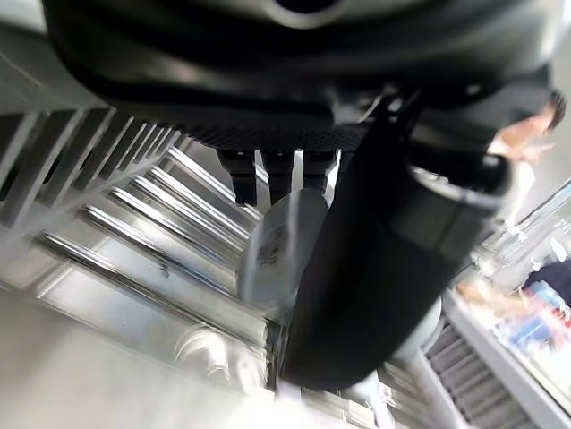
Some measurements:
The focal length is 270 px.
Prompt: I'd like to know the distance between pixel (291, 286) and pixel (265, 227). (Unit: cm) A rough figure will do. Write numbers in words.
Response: Four centimetres

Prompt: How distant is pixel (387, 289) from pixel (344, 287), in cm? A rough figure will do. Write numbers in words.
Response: One centimetre

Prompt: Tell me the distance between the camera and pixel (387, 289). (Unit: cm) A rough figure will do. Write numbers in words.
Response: Five centimetres

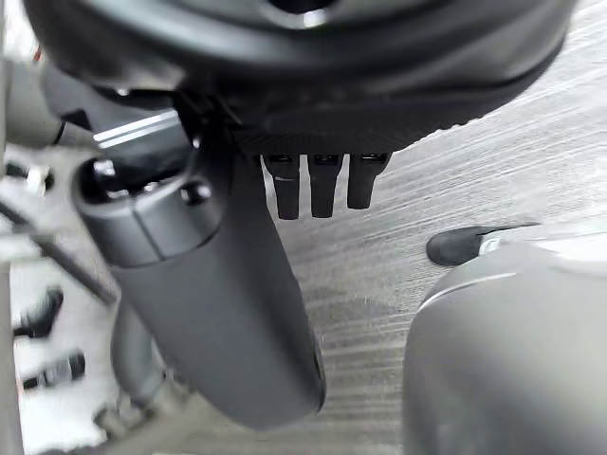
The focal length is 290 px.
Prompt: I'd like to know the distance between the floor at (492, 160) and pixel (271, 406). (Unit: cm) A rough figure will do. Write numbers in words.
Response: Sixty centimetres

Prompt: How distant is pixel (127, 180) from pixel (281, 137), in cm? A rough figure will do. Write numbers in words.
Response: Three centimetres

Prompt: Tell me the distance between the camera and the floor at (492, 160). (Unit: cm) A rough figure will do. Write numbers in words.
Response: Fifty-three centimetres

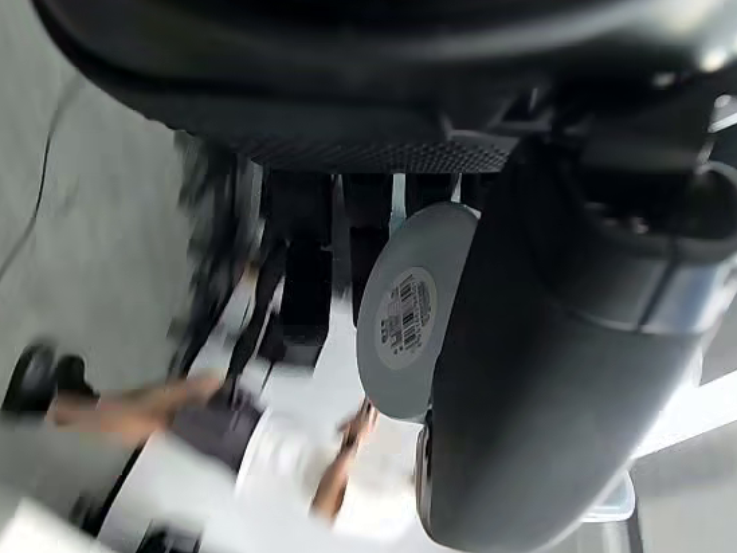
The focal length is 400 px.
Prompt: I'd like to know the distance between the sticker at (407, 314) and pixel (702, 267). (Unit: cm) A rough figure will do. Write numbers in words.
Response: Seven centimetres

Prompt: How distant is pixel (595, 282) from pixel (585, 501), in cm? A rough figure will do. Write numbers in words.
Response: Four centimetres

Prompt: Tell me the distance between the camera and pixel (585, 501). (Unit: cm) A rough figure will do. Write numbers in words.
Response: Six centimetres

